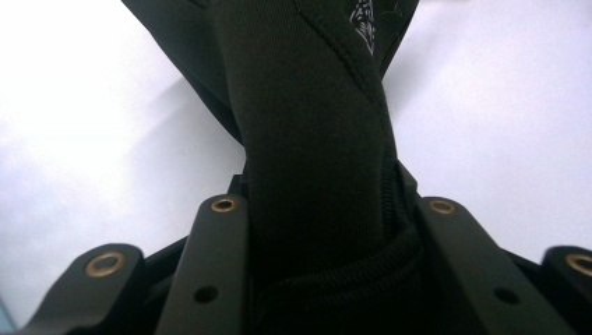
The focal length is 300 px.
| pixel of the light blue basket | no light blue basket in this image |
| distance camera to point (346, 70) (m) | 0.076 |
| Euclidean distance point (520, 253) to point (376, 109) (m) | 0.110 |
